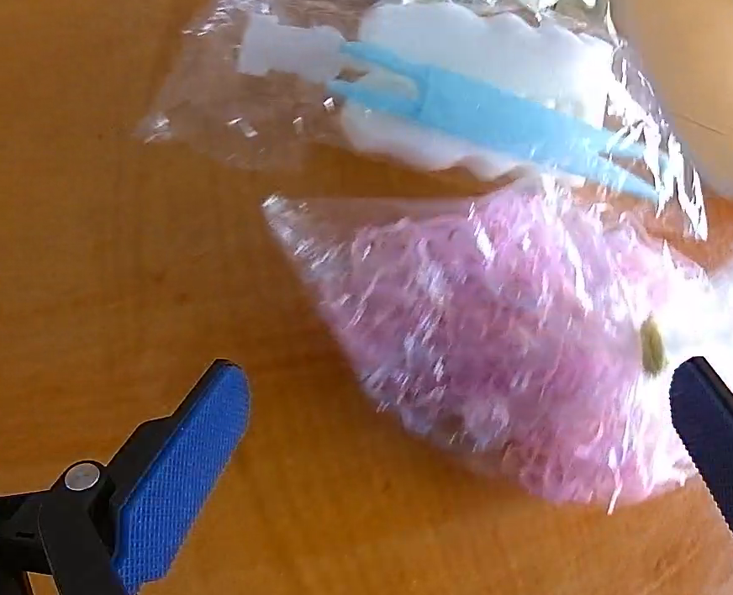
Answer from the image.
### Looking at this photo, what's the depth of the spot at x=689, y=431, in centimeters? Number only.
9.1

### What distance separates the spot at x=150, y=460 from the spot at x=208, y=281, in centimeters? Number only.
7.2

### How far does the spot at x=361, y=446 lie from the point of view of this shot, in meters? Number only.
0.144

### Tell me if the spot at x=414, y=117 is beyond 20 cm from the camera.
No

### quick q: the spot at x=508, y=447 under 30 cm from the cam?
Yes

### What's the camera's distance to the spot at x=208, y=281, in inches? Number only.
5.7

